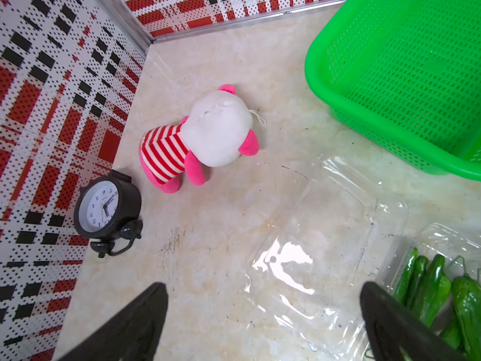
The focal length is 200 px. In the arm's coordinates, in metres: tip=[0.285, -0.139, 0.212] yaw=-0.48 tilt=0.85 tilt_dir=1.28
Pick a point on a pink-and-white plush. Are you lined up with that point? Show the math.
Pink-and-white plush: at (213, 136)
Going straight down, the gripper lands at: (291, 270)
Error right in the picture ≈ -0.099 m
Error up in the picture ≈ 0.175 m
Picture right, in the arm's axes = (cos(yaw), sin(yaw)) = (cos(-0.48), sin(-0.48)) = (0.887, -0.462)
Picture up, in the arm's axes = (-sin(yaw), cos(yaw)) = (0.462, 0.887)
Move = error right · picture right + error up · picture up = -0.099 · (0.887, -0.462) + 0.175 · (0.462, 0.887) = (-0.007, 0.201) m
Target = tip + move = (0.285, -0.139) + (-0.007, 0.201) = (0.278, 0.062) m
Length of the move = √((-0.007)² + 0.201²) = 0.201 m
Lined up (within 0.02 m)? 0.201 ≥ 0.02, so no
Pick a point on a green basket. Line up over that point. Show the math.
Green basket: at (430, 73)
Going straight down, the gripper lands at: (291, 270)
Error right in the picture ≈ 0.234 m
Error up in the picture ≈ 0.268 m
Picture right, in the arm's axes = (cos(yaw), sin(yaw)) = (cos(-0.48), sin(-0.48)) = (0.887, -0.462)
Picture up, in the arm's axes = (-sin(yaw), cos(yaw)) = (0.462, 0.887)
Move = error right · picture right + error up · picture up = 0.234 · (0.887, -0.462) + 0.268 · (0.462, 0.887) = (0.331, 0.130) m
Target = tip + move = (0.285, -0.139) + (0.331, 0.130) = (0.616, -0.009) m
Length of the move = √(0.331² + 0.130²) = 0.356 m
Lined up before the move (within 0.02 m)? 0.356 ≥ 0.02, so no
